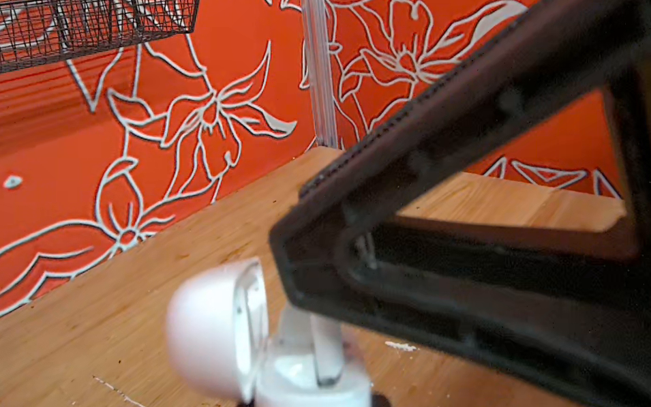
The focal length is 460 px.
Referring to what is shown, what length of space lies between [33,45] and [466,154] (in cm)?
62.7

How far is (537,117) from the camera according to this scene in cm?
5.6

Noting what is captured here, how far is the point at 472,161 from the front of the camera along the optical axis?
0.206 feet

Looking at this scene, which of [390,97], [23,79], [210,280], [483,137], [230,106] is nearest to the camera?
[483,137]

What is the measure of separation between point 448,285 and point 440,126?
0.026 metres

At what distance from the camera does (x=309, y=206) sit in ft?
0.248

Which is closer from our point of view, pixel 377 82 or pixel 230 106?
pixel 230 106

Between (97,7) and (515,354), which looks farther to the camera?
(97,7)

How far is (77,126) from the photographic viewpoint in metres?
0.601

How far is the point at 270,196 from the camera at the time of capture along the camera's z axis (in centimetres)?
75.7

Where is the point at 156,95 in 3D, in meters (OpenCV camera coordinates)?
(-0.259, -0.157, 0.682)

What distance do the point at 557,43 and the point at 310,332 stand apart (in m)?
0.061

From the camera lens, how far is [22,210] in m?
0.571

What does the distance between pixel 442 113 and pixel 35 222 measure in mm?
656

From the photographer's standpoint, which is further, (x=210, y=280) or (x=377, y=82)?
(x=377, y=82)

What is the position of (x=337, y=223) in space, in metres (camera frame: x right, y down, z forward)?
(0.002, 0.003, 0.076)

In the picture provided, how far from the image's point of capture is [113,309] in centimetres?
53.5

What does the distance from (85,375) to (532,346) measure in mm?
482

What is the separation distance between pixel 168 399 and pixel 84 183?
0.343 meters

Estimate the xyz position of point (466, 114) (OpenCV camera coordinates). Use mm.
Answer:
(19, -11, 61)

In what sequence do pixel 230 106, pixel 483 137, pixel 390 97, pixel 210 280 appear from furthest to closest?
pixel 390 97, pixel 230 106, pixel 210 280, pixel 483 137

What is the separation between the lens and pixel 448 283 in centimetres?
7.6

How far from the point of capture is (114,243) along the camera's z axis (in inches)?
26.61
